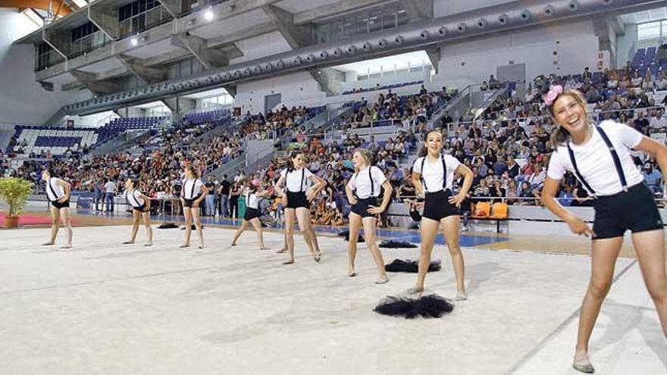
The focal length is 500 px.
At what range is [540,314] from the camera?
14.3 feet

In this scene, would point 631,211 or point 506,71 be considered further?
point 506,71

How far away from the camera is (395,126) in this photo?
20625 mm

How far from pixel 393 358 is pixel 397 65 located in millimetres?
26683

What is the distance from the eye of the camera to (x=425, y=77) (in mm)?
26422

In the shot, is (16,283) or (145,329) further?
(16,283)

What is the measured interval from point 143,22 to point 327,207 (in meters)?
26.3

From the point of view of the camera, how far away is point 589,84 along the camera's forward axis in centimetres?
1733

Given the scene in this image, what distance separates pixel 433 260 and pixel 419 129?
480 inches

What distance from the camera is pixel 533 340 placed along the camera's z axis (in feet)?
11.8

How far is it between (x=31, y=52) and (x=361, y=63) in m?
33.3

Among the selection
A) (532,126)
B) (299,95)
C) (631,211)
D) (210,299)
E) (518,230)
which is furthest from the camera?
(299,95)

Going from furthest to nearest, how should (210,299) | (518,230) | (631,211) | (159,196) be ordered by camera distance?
(159,196) > (518,230) > (210,299) > (631,211)

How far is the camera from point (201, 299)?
16.2 feet

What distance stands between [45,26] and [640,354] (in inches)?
1859

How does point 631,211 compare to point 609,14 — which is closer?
point 631,211

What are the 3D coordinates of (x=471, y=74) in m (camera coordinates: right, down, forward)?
(6.33, -5.19, 22.77)

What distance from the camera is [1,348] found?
332cm

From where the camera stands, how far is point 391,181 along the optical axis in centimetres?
1595

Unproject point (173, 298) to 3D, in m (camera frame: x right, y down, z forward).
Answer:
(-1.62, 1.12, 5.00)

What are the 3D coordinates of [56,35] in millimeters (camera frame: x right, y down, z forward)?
(-22910, -12536, 40938)

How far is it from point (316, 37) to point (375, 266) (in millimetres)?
22600

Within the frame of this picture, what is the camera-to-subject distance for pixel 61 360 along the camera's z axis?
10.1 feet
